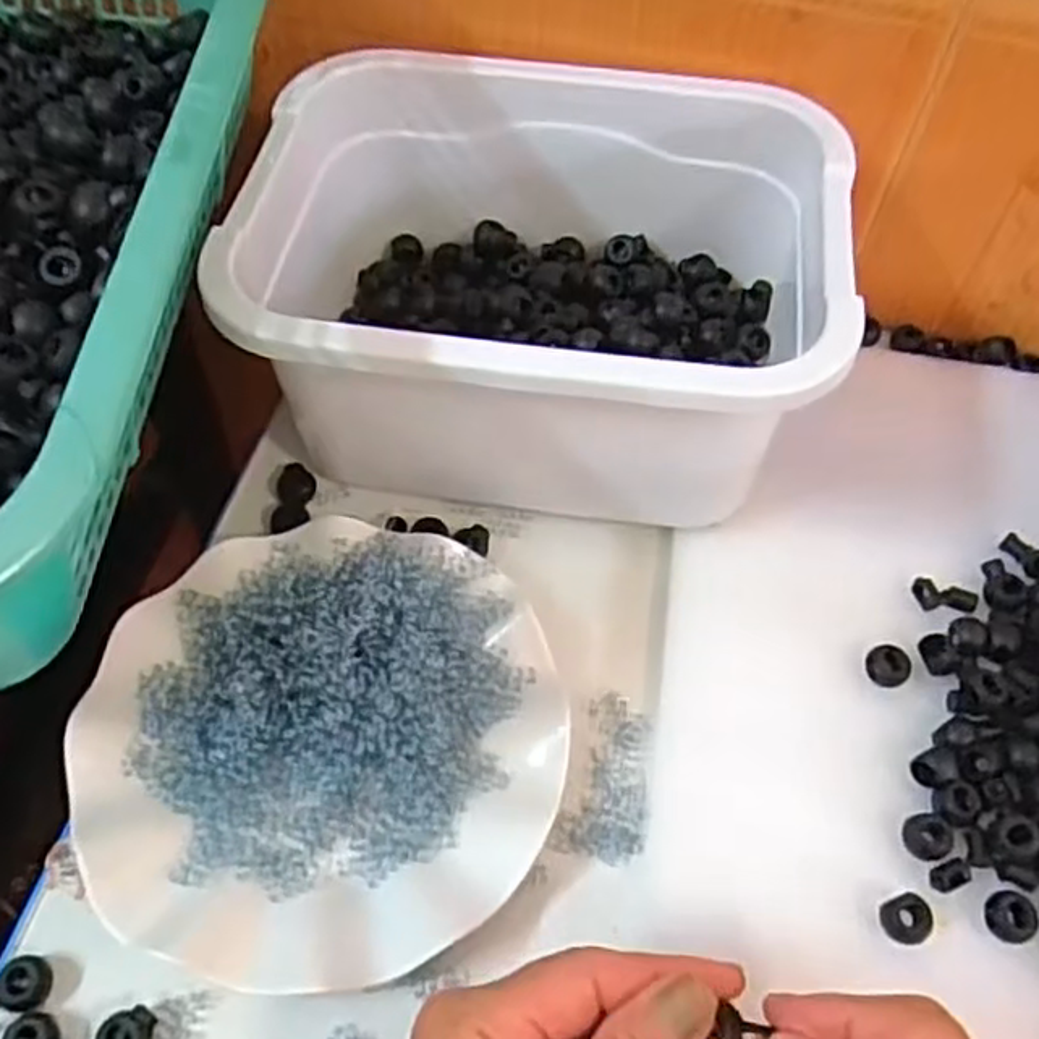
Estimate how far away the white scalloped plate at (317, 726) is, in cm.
38.4
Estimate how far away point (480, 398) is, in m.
0.39
